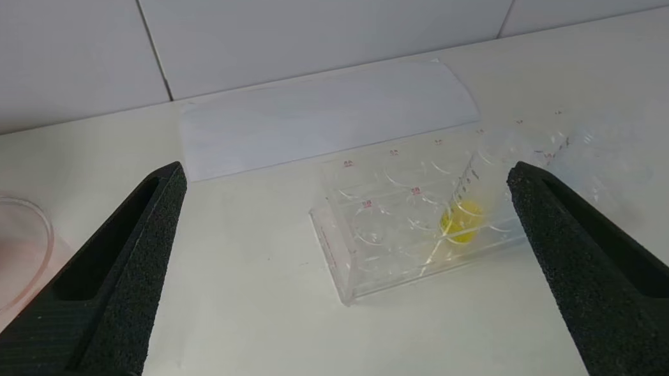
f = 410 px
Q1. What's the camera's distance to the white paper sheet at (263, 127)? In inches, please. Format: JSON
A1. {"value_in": 16.1}

